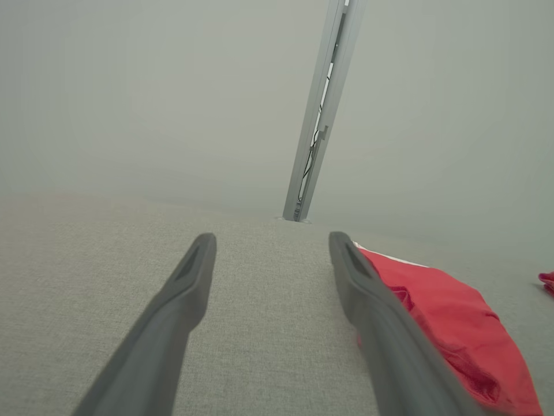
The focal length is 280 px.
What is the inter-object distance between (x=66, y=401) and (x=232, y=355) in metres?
0.109

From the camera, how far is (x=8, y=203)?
14.57 inches

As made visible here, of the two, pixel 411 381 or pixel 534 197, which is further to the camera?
pixel 534 197

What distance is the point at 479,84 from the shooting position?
0.622m

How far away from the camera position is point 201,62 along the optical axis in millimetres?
584

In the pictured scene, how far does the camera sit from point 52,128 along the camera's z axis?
0.625 metres

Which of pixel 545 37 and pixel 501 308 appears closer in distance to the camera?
pixel 501 308

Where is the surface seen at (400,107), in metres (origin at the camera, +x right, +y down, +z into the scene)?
(0.280, -0.228, 0.643)

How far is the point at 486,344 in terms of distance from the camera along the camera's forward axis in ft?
0.769

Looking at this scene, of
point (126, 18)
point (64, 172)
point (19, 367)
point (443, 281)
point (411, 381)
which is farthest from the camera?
point (64, 172)

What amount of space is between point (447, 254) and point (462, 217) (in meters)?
0.369

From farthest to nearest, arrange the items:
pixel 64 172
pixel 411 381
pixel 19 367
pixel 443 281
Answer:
pixel 64 172
pixel 443 281
pixel 19 367
pixel 411 381

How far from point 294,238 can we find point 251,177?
32.6 centimetres

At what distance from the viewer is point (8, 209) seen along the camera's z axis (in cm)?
35.4

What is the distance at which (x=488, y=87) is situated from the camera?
624mm

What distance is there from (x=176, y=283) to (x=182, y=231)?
0.312 m

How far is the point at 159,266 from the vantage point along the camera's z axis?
0.302m

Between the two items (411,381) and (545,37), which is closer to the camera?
(411,381)

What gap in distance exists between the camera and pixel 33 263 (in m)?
0.274

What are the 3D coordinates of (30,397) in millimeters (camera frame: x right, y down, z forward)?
(-153, 118, 170)

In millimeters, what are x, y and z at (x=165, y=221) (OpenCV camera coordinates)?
(-156, 19, 395)

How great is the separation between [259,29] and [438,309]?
0.575 m

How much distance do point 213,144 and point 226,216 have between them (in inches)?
11.11
